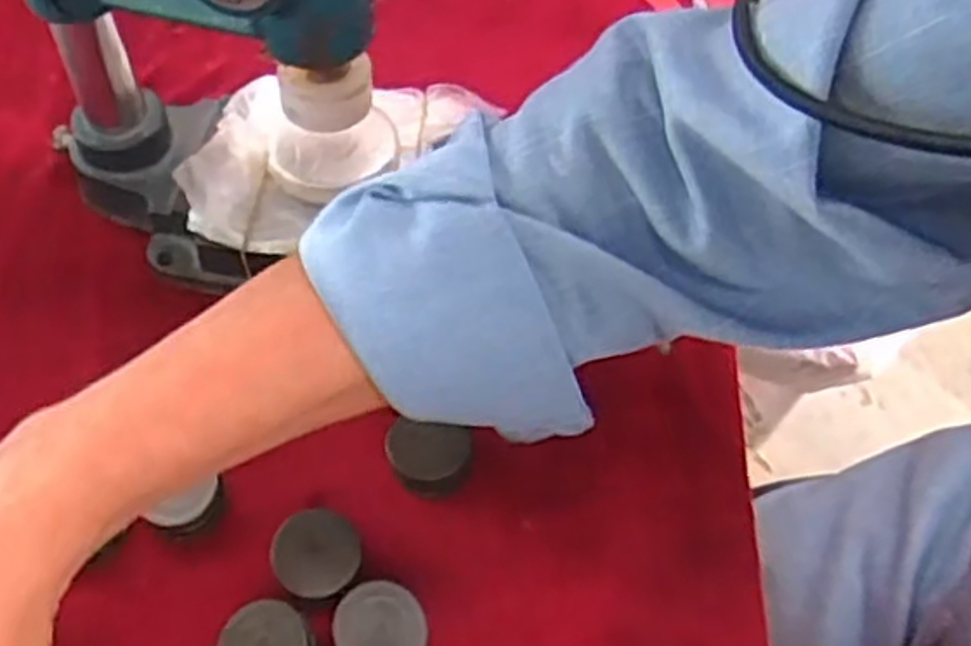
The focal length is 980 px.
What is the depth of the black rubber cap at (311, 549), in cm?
37.3
